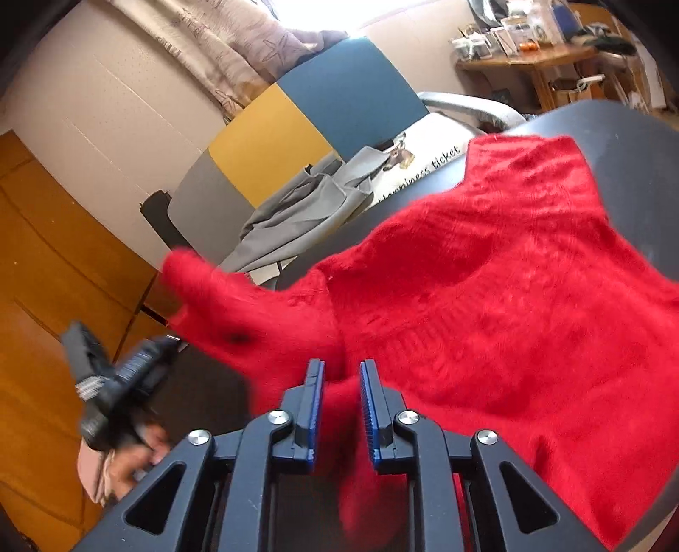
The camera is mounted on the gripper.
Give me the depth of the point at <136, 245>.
49.4 inches or so.

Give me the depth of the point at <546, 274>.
7.2 inches or so.

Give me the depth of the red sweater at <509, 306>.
7.5 inches or so.

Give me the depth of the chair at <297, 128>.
30.7 inches or so.

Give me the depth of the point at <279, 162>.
33.3 inches or so.

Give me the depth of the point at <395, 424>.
3.1 inches or so.

